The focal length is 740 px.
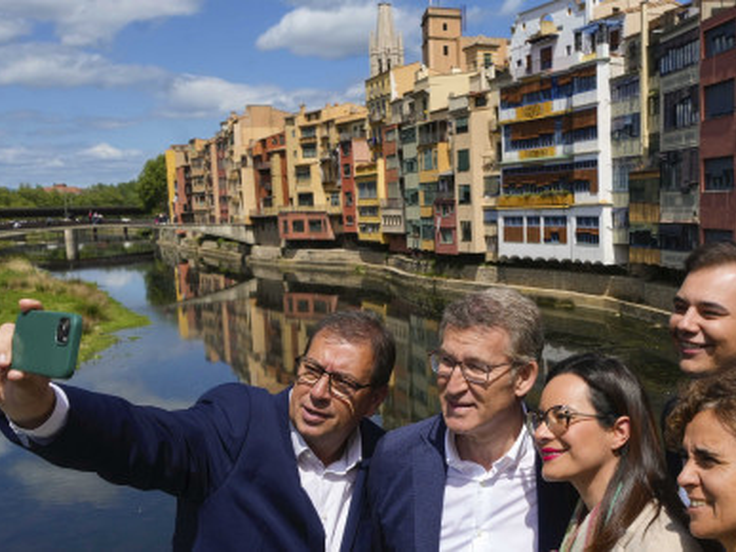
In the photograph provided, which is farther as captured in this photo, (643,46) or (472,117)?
(472,117)

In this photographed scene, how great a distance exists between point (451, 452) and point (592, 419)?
75 centimetres

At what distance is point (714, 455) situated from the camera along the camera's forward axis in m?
2.45

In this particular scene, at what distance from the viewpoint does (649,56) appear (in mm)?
29200

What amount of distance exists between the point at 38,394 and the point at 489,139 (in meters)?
38.1

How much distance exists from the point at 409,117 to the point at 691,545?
4551 cm

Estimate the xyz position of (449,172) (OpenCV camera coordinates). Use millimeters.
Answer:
(4646, -5880, 41866)

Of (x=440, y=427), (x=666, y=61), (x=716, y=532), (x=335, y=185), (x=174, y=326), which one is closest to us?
(x=716, y=532)

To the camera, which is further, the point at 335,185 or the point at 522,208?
the point at 335,185

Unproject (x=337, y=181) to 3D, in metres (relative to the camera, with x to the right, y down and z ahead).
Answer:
(-2.40, -7.47, 58.80)

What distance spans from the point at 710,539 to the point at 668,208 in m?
27.3

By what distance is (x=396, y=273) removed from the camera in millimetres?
46751

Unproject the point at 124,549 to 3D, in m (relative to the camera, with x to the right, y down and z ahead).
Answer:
(-3.96, 4.45, 12.17)

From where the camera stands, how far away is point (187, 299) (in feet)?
146

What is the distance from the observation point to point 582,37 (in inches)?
1271

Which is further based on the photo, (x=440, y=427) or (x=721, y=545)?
(x=440, y=427)

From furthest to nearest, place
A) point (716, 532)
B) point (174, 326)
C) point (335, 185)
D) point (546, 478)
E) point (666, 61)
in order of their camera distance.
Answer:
point (335, 185), point (174, 326), point (666, 61), point (546, 478), point (716, 532)

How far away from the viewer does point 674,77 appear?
27.3 m

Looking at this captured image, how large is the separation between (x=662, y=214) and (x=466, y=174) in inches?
536

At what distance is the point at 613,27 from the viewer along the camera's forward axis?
31.0m

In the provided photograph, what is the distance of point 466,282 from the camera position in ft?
128

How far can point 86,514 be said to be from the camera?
1347 centimetres

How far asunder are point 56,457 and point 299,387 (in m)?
1.07
